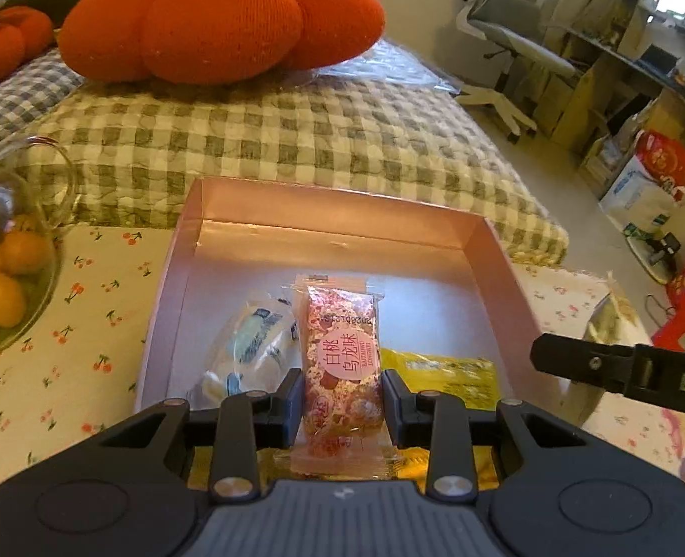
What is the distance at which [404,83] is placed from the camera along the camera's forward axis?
1.471ft

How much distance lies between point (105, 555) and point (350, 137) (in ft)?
1.054

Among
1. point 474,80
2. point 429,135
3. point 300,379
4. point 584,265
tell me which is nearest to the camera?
point 300,379

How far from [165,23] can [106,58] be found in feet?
0.207

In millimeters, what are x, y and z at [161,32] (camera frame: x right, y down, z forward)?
(-137, -189, 213)

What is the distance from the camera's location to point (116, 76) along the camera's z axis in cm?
25.0

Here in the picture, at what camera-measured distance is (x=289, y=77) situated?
353mm

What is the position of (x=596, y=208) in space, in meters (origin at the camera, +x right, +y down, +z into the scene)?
(1.151, -0.326, 1.386)

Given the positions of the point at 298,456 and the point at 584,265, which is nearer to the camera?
the point at 298,456

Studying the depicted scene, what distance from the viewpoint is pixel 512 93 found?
1820 millimetres

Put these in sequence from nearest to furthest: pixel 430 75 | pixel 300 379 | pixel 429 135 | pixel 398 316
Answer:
pixel 300 379
pixel 398 316
pixel 429 135
pixel 430 75

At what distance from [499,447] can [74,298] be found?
272 millimetres

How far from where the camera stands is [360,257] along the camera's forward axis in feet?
0.988

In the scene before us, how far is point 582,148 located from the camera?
181.7 cm

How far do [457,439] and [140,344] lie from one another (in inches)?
8.16

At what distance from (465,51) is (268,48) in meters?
2.023

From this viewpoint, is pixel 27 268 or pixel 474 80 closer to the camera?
pixel 27 268

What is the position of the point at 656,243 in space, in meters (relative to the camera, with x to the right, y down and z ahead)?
(1.375, -0.168, 1.195)

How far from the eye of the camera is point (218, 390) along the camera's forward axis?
0.537 ft

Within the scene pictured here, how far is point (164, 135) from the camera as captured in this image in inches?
10.19

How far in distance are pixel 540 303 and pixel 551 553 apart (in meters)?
0.333

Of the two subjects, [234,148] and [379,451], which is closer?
[379,451]

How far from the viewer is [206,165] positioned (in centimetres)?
27.0
